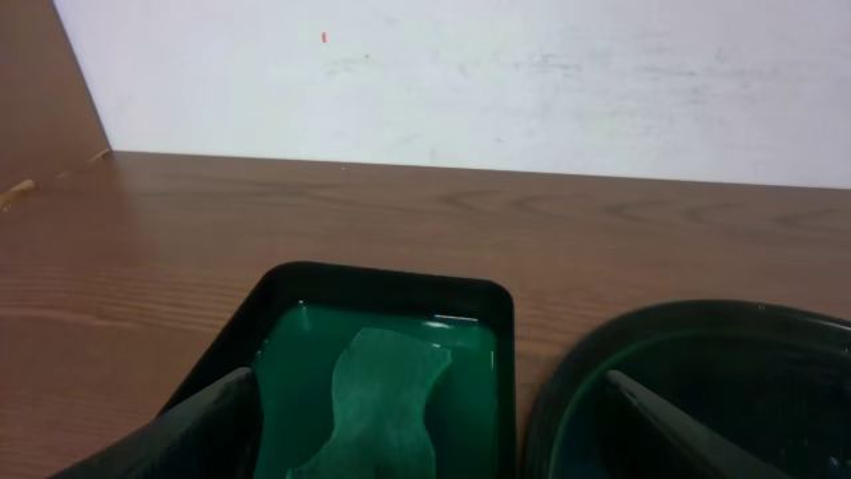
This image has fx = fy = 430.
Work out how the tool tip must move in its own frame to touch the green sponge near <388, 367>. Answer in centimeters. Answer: 2.4 centimeters to the left, 11.8 centimeters down, 13.7 centimeters forward.
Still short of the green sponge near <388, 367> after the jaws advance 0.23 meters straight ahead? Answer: No.
